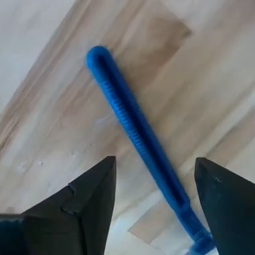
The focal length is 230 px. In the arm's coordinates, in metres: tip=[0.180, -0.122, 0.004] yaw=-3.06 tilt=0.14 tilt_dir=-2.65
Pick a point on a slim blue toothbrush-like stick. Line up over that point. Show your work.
Slim blue toothbrush-like stick: pixel (136, 141)
Going straight down, the gripper lands at: (151, 160)
Offset right in the picture ~ -0.008 m
Offset up in the picture ~ 0.011 m
Picture right, in the arm's axes = (cos(yaw), sin(yaw)) = (cos(-3.06), sin(-3.06)) = (-0.997, -0.082)
Picture up, in the arm's axes = (-sin(yaw), cos(yaw)) = (0.082, -0.997)
Move = offset right * picture right + offset up * picture up = -0.008 * (-0.997, -0.082) + 0.011 * (0.082, -0.997) = (0.009, -0.010) m
Goal = tip + move = (0.180, -0.122) + (0.009, -0.010) = (0.189, -0.132) m
Distance to move = sqrt(0.009**2 + (-0.010)**2) = 0.013 m
Lined up to begin with (within 0.02 m)? 0.013 < 0.02, so yes
